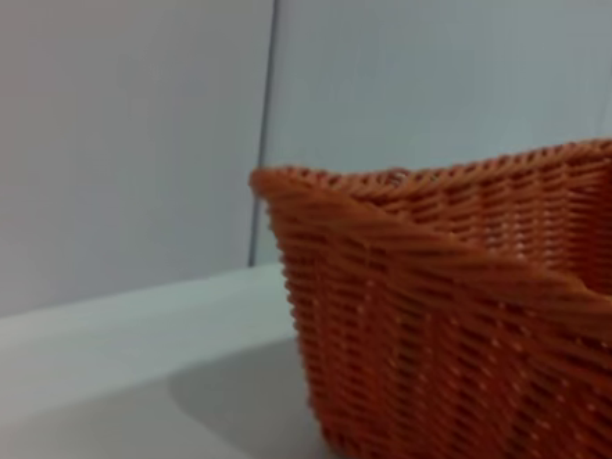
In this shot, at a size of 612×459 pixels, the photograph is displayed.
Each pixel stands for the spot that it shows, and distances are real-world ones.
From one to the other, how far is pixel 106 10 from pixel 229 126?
101mm

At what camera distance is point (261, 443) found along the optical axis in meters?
0.35

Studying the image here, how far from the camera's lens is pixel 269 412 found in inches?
14.86

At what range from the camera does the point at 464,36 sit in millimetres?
591

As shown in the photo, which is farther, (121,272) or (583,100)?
(583,100)

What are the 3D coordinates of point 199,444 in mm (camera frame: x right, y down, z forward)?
(-44, 89, 348)

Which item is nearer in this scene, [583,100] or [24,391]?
[24,391]

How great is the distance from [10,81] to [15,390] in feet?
0.47

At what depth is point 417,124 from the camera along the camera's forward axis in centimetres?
58.8

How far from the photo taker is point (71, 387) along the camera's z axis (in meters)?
0.38

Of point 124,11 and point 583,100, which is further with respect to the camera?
point 583,100

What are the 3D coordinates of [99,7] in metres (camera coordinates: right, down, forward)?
(-0.100, -0.107, 0.411)

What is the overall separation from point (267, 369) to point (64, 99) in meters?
0.17

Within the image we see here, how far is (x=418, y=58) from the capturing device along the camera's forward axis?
1.863 ft

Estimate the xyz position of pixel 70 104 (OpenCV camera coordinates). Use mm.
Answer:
(-116, -61, 417)

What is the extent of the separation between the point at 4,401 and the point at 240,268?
0.20m

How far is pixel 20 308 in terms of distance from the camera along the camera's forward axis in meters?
0.44

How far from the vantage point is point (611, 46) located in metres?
0.72

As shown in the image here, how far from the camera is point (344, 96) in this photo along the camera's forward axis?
0.53m

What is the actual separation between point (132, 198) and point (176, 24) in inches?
3.75

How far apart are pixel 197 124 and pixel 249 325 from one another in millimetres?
115
